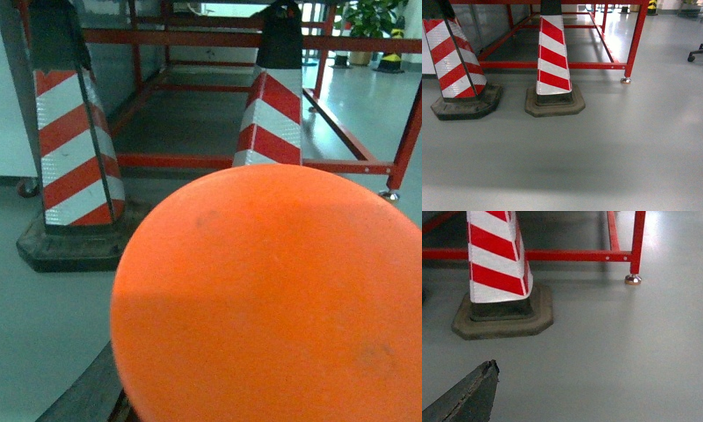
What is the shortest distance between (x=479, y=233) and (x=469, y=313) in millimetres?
323

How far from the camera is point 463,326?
41.56 inches

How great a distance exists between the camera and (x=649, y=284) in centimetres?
132.1

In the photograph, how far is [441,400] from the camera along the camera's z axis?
0.277ft

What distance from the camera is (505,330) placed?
3.377ft

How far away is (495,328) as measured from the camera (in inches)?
40.85

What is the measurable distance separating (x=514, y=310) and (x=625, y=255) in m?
0.56

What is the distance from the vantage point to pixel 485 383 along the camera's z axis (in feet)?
0.31

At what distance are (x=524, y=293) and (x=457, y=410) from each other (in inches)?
38.33

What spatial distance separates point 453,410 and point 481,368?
0.02m

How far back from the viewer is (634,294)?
1.25 metres

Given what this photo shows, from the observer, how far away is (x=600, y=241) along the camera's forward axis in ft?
5.98

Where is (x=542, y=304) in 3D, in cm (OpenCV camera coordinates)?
(-7.6, -4.8, 115.4)

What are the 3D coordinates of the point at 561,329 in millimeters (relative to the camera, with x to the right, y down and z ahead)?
(-1, 48, 1061)

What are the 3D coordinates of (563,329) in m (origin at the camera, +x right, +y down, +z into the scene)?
(0.006, 0.048, 1.060)

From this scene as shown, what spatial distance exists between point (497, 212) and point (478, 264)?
0.614ft

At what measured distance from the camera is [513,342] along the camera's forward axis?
3.339 feet
